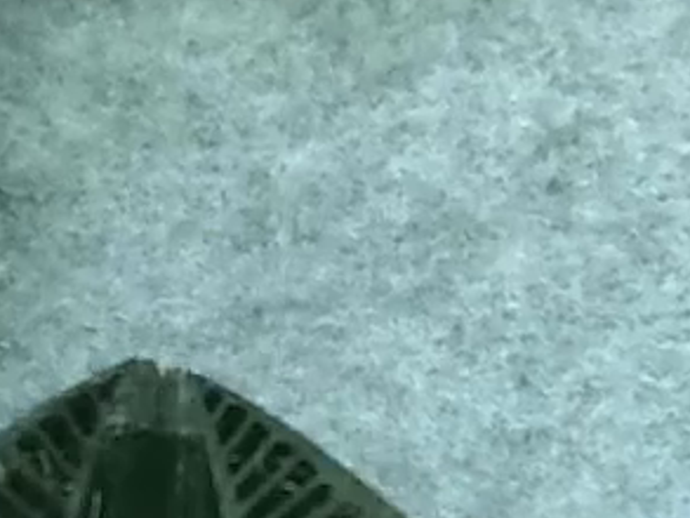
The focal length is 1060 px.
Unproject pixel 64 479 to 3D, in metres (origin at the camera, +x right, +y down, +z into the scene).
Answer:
(-0.029, 0.023, 0.108)

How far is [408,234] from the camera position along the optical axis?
15.0cm

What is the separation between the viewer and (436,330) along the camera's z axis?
0.486ft

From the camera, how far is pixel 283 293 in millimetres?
146

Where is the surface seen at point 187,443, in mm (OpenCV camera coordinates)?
(-17, 20, 114)

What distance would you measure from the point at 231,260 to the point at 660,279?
6.0 centimetres

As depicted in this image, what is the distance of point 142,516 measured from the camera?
0.116 meters

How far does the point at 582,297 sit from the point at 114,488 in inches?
2.84

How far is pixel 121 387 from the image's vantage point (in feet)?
0.398

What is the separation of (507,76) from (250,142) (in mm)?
38

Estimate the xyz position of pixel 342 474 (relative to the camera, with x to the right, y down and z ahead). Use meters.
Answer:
(0.000, 0.022, 0.109)

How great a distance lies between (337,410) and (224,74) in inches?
1.95

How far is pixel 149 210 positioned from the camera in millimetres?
145

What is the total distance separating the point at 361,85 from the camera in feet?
0.496

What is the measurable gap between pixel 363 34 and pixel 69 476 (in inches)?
3.03

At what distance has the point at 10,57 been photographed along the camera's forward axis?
144 mm

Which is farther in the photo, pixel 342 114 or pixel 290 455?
pixel 342 114

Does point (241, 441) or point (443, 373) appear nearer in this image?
point (241, 441)

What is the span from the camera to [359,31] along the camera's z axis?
15.2 cm

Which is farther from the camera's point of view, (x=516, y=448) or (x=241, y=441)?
(x=516, y=448)

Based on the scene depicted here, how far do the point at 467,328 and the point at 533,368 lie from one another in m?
0.010
